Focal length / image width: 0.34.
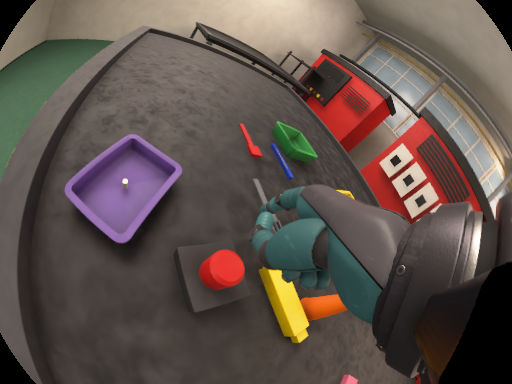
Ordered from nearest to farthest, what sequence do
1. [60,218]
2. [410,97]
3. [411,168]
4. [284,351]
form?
[60,218]
[284,351]
[411,168]
[410,97]

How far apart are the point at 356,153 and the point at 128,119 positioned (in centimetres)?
556.8

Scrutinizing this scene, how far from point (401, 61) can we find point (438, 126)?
3675 mm

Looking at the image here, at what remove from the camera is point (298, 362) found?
0.212 metres

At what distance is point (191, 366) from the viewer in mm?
141

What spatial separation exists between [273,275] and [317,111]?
4.172 m

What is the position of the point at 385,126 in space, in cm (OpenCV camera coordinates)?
(373.1, -188.7, 387.1)

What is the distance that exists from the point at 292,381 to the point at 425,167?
10.475 feet

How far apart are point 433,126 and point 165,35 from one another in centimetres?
363.4

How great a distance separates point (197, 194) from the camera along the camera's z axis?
0.320 meters

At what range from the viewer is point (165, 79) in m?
0.492

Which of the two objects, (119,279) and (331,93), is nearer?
(119,279)

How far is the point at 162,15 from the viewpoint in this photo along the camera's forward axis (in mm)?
2028

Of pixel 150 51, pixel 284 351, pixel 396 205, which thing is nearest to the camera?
pixel 284 351

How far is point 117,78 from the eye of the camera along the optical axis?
351 millimetres

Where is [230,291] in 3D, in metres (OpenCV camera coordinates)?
(-0.035, 0.137, 0.214)

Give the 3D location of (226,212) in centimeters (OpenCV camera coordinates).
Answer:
(-5.7, 4.0, 33.6)

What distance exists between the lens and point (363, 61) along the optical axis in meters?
4.011

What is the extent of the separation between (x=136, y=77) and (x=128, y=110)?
220mm

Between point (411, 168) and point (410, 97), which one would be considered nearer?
point (411, 168)

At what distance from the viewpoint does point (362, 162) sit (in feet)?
14.792

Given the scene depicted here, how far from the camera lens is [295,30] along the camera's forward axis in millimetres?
3295

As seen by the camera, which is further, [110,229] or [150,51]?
[150,51]
